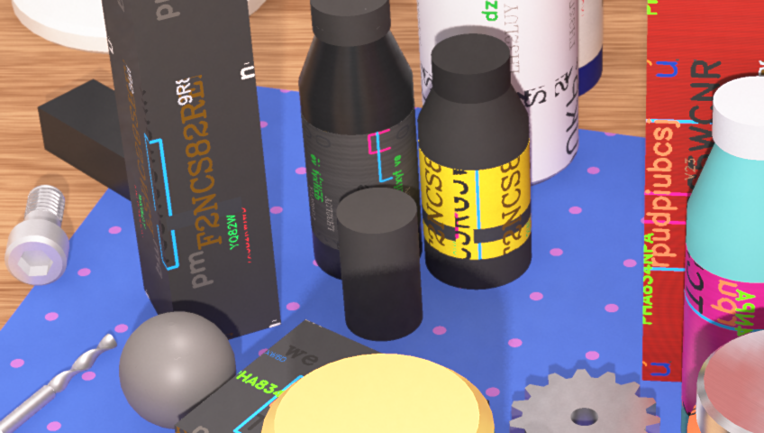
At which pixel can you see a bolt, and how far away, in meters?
(39, 239), 0.870 meters

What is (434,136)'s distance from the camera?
0.833m

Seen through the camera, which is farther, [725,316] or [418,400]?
[725,316]

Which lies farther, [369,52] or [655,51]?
[369,52]

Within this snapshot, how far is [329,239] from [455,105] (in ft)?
0.268

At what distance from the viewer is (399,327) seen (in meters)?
0.840

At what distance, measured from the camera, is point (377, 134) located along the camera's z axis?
2.738 ft

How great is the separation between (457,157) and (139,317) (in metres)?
0.143

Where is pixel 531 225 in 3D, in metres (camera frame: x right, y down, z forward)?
(0.059, 0.004, 0.871)

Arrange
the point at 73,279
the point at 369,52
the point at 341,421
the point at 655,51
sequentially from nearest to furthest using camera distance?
the point at 341,421
the point at 655,51
the point at 369,52
the point at 73,279

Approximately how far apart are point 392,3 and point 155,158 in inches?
11.56

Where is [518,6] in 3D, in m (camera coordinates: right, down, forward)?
(0.054, -0.083, 0.867)

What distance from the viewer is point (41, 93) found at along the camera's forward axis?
1008 millimetres

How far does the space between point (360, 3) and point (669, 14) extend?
0.464ft

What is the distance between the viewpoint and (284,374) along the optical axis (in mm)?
783

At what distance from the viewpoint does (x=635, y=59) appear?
100.4 centimetres

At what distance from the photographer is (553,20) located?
34.58 inches

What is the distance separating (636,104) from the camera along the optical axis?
3.190 feet
